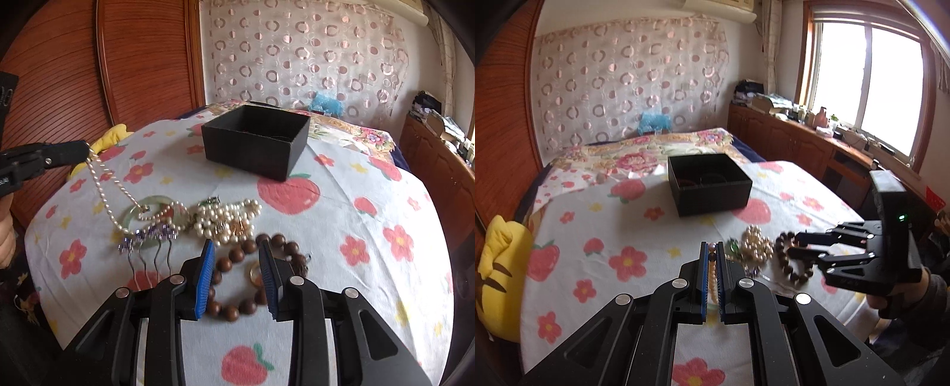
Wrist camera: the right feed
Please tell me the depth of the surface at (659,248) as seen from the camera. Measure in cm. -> The depth is 24.5 centimeters.
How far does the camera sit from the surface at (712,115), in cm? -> Approximately 212.8 centimeters.
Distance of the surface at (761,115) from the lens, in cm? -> Estimated at 172.7 centimeters.
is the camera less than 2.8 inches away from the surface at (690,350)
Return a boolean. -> false
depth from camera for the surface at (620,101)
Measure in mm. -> Depth: 1585 millimeters.
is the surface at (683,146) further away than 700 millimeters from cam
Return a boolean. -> true
